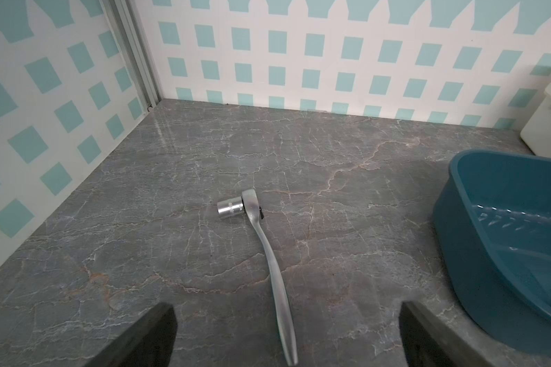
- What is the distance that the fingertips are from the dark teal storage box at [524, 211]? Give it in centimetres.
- 31.5 cm
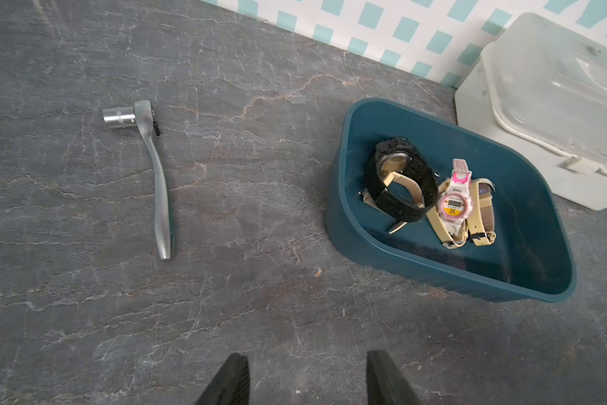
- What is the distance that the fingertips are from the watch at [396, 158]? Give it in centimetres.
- 25.0 cm
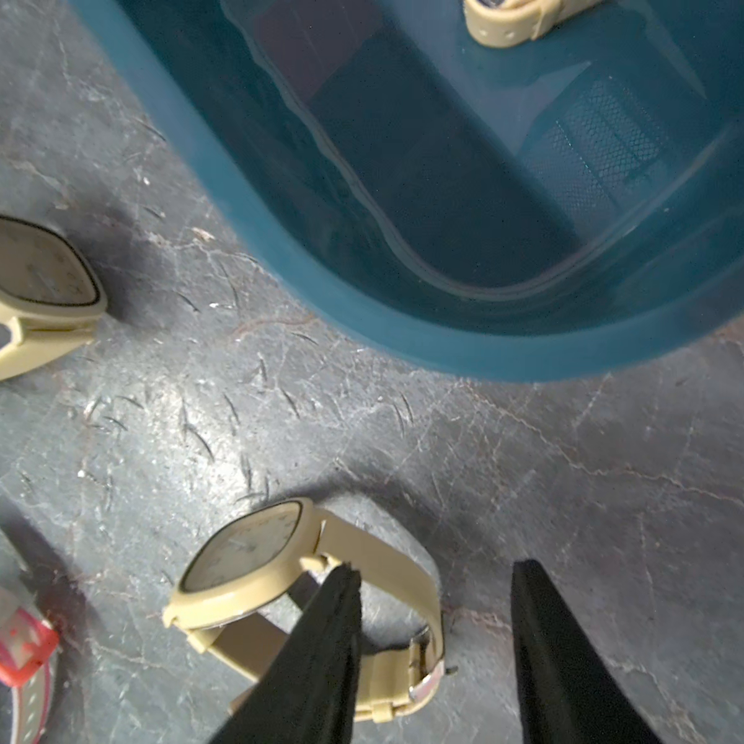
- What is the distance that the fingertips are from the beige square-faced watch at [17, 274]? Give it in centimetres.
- 12.8 cm
